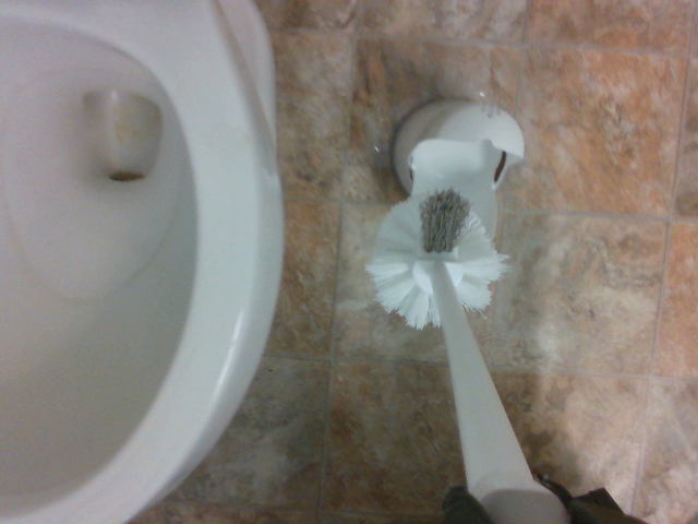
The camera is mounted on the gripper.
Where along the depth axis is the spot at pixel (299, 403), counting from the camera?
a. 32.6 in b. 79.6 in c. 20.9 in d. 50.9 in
a. 32.6 in
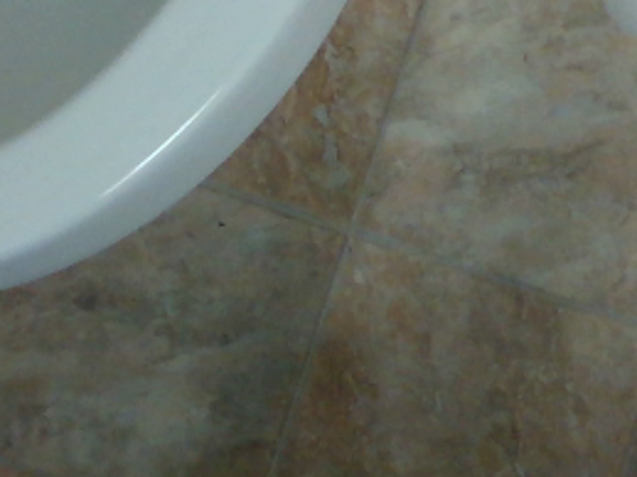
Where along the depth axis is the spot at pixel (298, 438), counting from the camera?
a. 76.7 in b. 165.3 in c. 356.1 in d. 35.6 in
d. 35.6 in
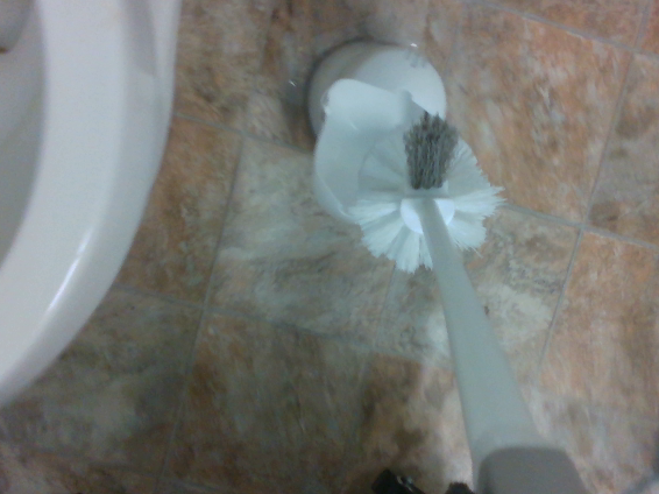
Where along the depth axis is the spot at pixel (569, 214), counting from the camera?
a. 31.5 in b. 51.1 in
a. 31.5 in
